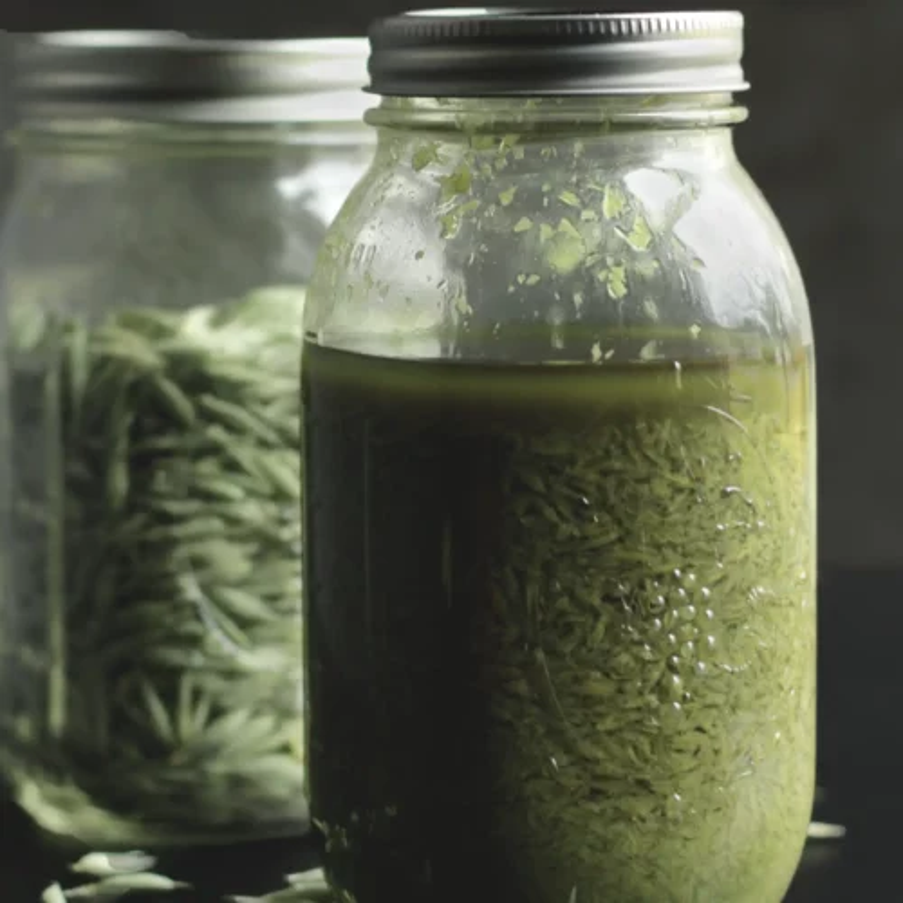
Can you measure the green leaf fragment on table at column 112, row 864 to the silver metal lid at column 557, row 53, in millimeters?
216 mm
Between the green leaf fragment on table at column 112, row 864 and the silver metal lid at column 557, row 53, which object is physically bigger?
The silver metal lid
I'm trying to figure out if the silver metal lid at column 557, row 53 or the green leaf fragment on table at column 112, row 864 is closer to the camera. Which?
The silver metal lid
